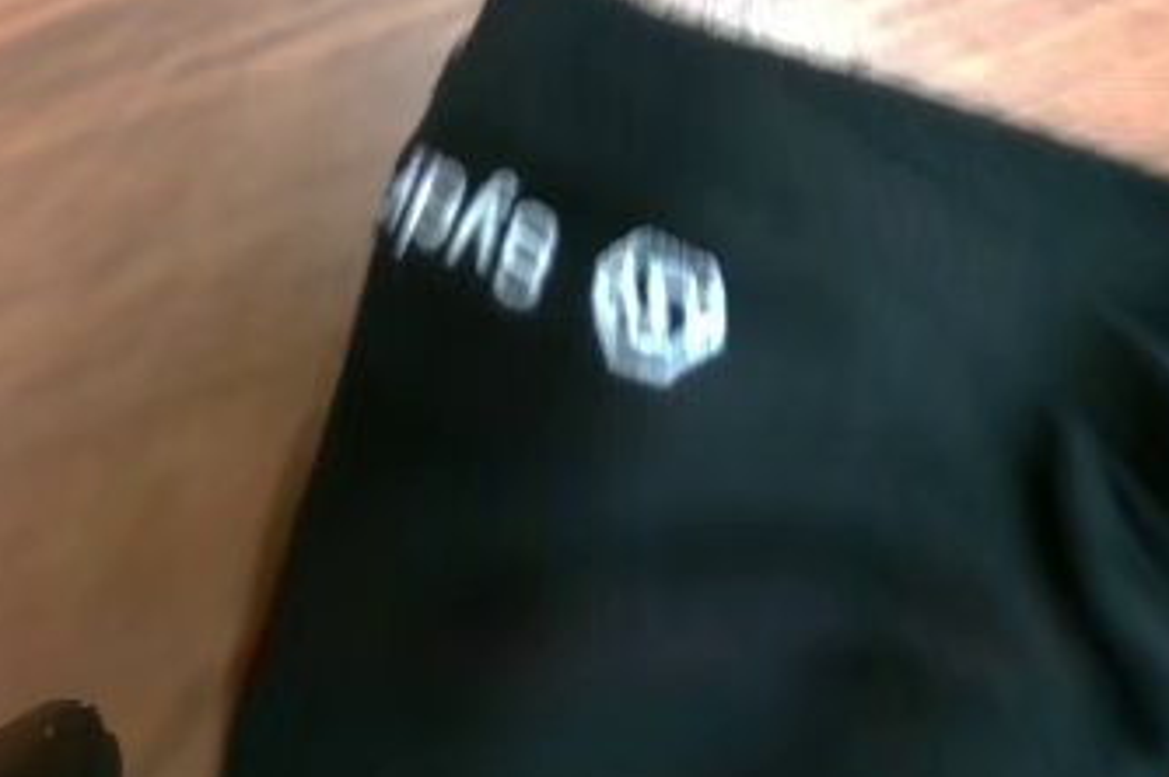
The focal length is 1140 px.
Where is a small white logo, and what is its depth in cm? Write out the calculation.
Location: (659, 281)
Edges: (659, 232), (659, 386)
Apparent span = 386 − 232 = 154 px
True span ≈ 2.1 cm
Depth = focal length × true span / apparent span = 1140 × 2.1 / 154 = 15.5 cm
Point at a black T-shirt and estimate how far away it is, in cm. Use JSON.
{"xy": [876, 439], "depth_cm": 16.1}
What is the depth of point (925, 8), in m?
0.161
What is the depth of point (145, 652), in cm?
15.7
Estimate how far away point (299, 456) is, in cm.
15.8
